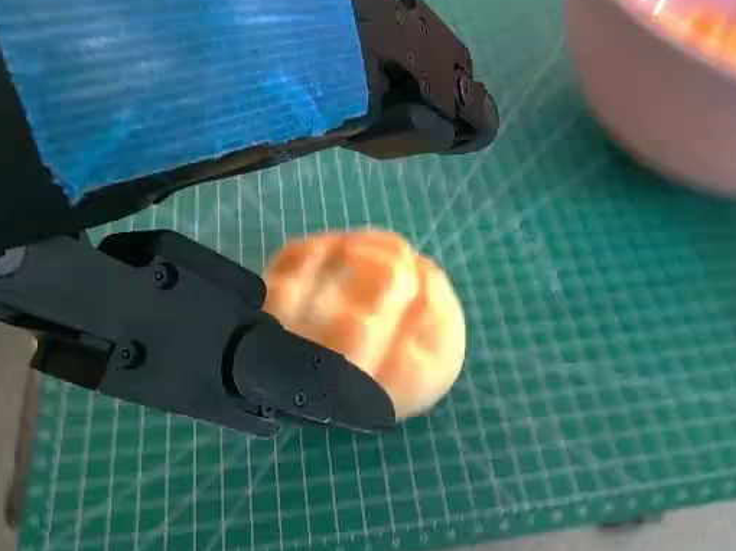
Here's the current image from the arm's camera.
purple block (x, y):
No purple block in view
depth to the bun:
17.7 cm
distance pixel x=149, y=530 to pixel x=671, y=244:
24.9 cm
